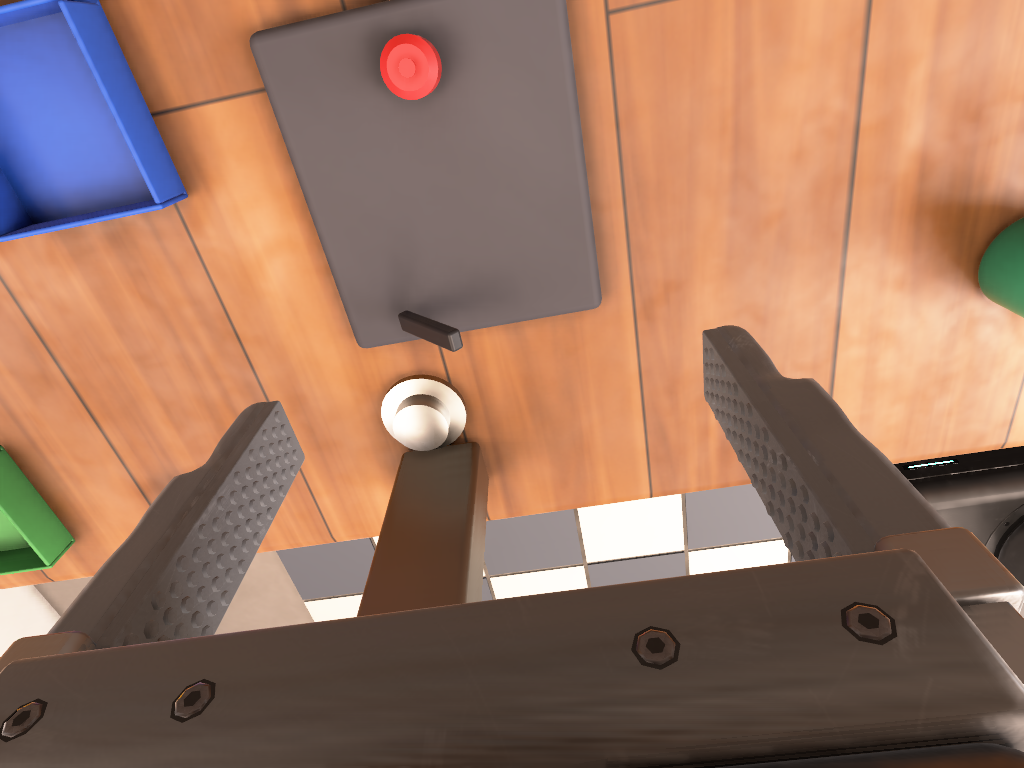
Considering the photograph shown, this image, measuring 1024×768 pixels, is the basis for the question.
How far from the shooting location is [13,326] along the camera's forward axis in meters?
0.382

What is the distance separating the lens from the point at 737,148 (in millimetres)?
325

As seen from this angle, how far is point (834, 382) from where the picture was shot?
15.76 inches

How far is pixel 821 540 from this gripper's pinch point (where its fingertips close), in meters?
0.086

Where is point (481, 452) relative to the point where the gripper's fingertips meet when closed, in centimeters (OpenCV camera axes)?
(-1.7, 4.7, 27.0)

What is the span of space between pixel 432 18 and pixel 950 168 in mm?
298

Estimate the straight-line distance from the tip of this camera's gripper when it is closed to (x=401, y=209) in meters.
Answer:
0.210

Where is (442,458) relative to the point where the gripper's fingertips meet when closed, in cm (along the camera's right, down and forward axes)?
(-4.4, 4.9, 25.7)

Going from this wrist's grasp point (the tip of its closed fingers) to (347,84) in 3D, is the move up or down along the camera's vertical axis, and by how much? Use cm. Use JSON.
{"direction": "up", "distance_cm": 15.7}

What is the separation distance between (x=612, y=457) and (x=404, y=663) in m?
0.382

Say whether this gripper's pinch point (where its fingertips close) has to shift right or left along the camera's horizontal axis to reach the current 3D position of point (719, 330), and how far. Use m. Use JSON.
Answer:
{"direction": "right", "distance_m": 0.056}

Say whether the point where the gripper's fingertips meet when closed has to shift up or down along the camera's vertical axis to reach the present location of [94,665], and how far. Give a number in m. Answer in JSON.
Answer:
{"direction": "down", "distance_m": 0.031}

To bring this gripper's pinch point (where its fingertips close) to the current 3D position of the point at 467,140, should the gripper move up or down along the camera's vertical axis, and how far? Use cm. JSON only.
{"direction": "up", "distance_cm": 13.4}

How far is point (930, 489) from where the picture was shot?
1.971 ft

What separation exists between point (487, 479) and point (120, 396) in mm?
267

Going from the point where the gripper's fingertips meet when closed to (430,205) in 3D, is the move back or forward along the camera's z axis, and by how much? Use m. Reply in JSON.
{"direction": "forward", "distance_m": 0.172}

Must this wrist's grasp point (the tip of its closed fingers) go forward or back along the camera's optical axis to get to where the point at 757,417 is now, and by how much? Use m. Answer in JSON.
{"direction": "back", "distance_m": 0.043}

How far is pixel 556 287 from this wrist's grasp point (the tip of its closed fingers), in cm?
20.9

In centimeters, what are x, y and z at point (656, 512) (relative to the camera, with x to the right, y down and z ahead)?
(42.1, 37.5, 168.6)

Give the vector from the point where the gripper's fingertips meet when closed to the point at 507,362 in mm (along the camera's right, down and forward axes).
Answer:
(3, -18, 239)
